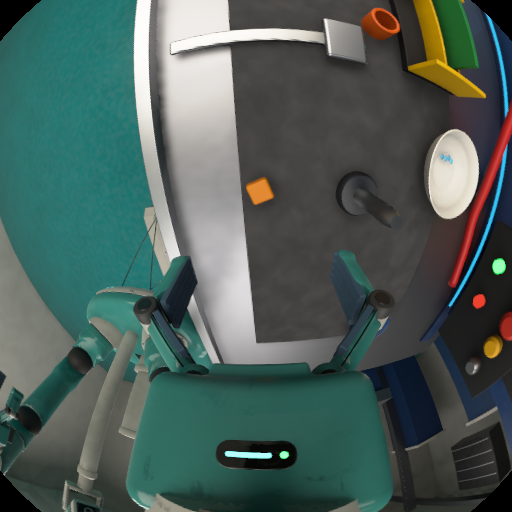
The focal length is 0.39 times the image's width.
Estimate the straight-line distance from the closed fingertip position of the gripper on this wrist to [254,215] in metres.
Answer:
0.170

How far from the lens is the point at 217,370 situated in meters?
0.056

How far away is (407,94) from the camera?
6.71 inches

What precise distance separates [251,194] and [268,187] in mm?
24

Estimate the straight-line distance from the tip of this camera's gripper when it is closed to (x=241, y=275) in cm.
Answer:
22.9

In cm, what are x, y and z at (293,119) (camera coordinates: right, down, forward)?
(4.8, -17.6, 21.6)

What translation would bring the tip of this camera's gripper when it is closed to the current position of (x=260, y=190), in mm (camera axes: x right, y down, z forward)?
(1, -93, 117)

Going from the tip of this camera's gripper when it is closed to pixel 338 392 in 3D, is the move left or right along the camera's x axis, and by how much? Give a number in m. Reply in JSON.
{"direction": "right", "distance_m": 0.018}

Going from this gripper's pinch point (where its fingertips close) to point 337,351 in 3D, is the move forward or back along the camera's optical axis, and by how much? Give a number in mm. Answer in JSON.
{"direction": "back", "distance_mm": 65}

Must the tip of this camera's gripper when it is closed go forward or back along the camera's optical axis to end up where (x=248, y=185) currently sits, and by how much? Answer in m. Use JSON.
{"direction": "forward", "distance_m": 0.116}

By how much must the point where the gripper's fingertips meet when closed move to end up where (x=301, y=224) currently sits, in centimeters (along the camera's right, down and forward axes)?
(6.5, -5.6, 16.3)

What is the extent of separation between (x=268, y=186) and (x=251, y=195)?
0.025 meters

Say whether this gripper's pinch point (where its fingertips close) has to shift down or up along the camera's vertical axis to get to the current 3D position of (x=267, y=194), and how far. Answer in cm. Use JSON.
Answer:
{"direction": "up", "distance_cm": 8.8}

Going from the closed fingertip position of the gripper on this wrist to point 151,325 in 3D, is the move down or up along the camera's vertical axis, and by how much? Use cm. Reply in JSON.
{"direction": "down", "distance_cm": 2.8}

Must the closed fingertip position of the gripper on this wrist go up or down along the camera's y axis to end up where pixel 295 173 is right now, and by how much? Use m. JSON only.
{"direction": "up", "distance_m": 0.121}

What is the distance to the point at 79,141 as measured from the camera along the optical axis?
90.1 cm

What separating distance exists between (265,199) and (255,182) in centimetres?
2.7

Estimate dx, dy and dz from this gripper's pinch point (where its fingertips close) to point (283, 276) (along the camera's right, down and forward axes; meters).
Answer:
(0.044, 0.029, 0.219)

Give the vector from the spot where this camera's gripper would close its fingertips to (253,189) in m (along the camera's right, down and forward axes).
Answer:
(-0.008, -0.094, 0.117)

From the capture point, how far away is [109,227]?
1.304 metres
